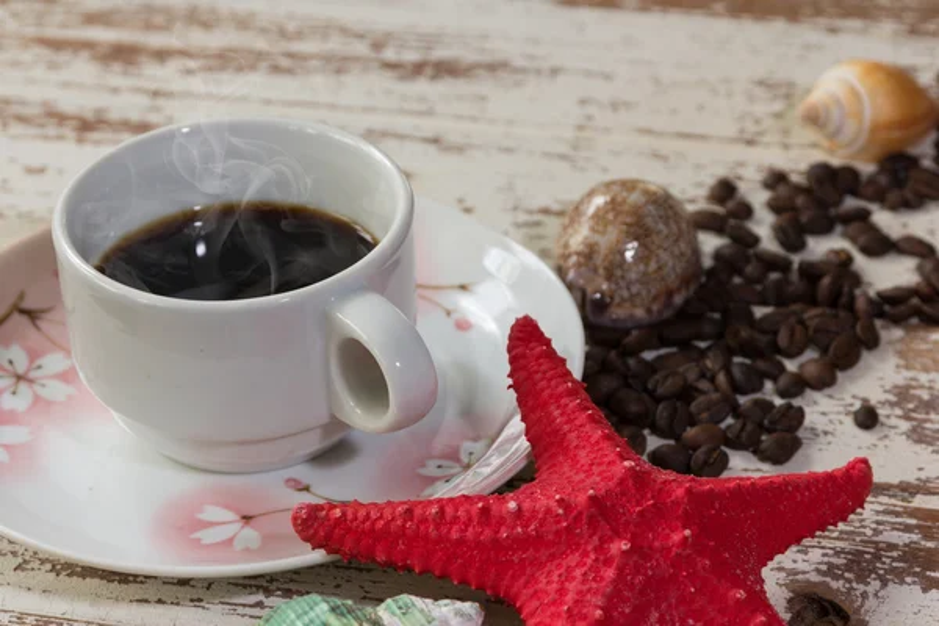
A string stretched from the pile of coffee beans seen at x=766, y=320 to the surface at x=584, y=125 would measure 12 cm.
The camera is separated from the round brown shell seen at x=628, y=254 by 44 cm.
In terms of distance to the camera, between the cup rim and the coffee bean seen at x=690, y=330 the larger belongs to the coffee bean.
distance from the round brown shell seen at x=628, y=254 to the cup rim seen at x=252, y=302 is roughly 13 cm
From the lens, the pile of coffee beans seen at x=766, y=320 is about 44 cm away.
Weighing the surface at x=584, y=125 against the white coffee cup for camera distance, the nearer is the white coffee cup.
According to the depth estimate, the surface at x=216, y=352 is 34 cm from the camera.
